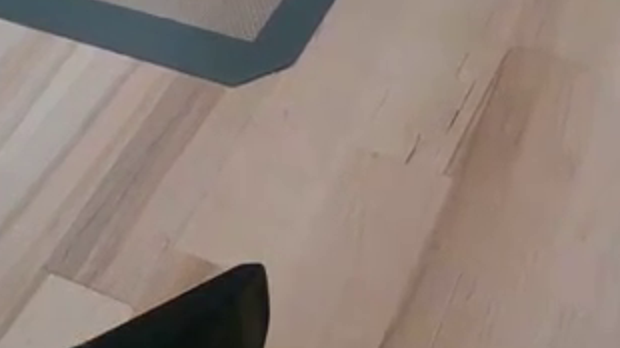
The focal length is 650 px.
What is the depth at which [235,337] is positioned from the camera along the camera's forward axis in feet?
0.31

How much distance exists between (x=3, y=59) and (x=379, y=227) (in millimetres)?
211

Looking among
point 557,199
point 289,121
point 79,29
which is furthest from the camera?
point 79,29

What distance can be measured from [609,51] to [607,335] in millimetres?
129

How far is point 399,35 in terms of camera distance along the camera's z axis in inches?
11.75

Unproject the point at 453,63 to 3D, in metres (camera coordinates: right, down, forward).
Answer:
(0.064, -0.050, 0.283)

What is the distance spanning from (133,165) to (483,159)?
0.487 ft

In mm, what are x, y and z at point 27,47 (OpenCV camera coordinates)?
(-134, -62, 348)

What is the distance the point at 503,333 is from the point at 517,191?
57 mm

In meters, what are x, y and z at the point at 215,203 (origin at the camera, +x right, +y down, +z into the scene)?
(-0.037, 0.012, 0.276)

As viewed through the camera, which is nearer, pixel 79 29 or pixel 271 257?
pixel 271 257

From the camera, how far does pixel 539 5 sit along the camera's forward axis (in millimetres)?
290

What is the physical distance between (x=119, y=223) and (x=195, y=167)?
1.46 inches

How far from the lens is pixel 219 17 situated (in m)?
0.33

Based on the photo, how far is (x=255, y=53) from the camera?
31.2 cm

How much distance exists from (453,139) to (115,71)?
6.46 inches

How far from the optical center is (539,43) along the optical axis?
278 millimetres

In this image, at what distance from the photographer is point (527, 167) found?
249mm

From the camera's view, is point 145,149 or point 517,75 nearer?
point 517,75

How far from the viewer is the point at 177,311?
9.0 cm

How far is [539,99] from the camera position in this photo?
0.865 ft

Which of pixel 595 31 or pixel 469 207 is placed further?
pixel 595 31

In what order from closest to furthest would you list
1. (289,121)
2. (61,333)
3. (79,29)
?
(61,333)
(289,121)
(79,29)
